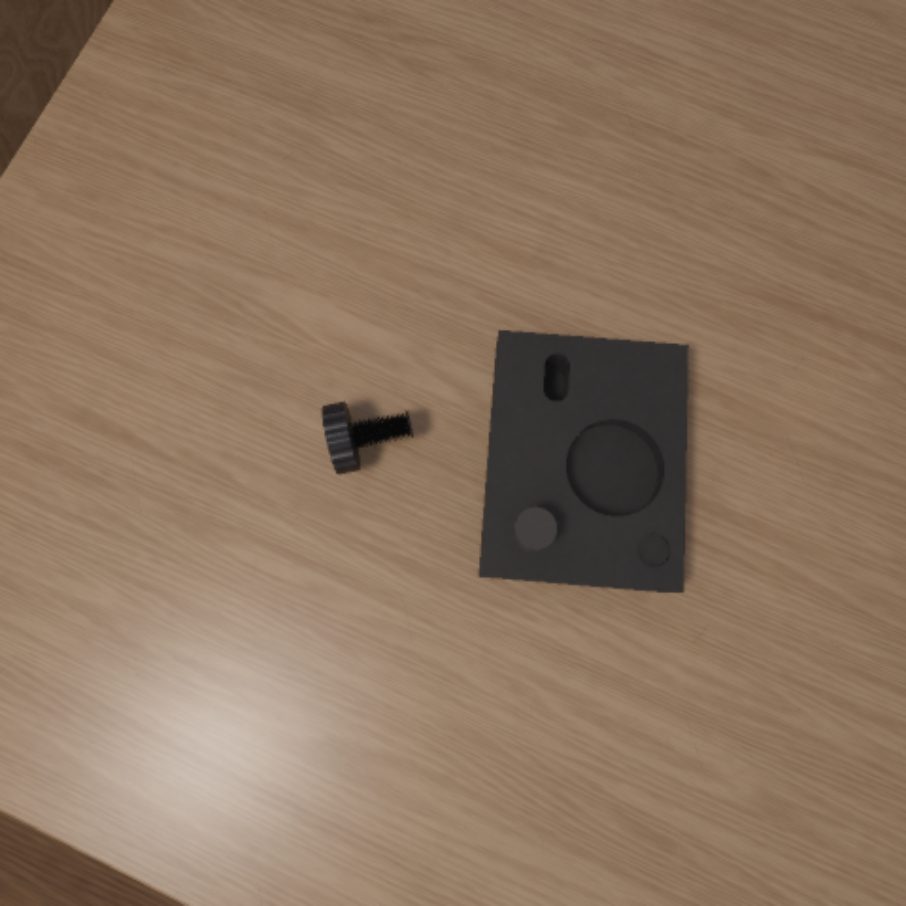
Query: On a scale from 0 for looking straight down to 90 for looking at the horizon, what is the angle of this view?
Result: 12°.
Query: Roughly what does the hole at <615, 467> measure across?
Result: 0.052 meters.
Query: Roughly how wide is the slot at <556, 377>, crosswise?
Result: 0.014 meters.
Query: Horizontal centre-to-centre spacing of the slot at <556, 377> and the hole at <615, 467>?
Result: 0.057 meters.
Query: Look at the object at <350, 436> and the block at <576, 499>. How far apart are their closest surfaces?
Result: 0.041 meters.
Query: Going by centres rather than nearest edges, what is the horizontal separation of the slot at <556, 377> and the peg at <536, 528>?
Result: 0.084 meters.
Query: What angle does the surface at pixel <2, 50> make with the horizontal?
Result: 90°.
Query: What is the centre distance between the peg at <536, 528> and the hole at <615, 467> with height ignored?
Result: 0.055 meters.
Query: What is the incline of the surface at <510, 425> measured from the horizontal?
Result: 0°.
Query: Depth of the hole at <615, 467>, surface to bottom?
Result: 0.013 meters.
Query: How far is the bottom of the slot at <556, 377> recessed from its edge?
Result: 0.024 meters.
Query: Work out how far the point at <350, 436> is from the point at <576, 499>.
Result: 0.122 meters.
